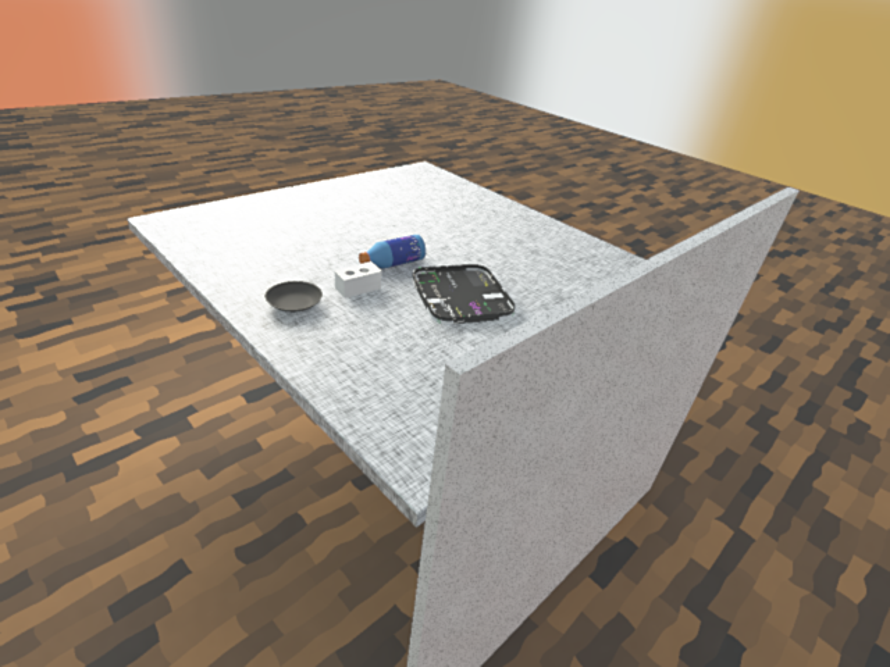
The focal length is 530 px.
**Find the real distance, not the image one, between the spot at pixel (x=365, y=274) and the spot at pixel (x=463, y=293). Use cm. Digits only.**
21

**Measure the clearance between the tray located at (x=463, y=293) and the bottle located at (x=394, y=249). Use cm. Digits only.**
3

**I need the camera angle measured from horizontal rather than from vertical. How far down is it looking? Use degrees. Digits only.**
35

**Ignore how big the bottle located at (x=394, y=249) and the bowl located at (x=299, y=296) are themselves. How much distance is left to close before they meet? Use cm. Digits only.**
13

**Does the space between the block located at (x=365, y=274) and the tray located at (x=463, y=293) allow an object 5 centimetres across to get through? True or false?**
True

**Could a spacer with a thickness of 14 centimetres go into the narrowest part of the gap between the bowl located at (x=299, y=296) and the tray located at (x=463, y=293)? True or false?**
True

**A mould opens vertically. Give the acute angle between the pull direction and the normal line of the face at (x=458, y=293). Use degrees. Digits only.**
0

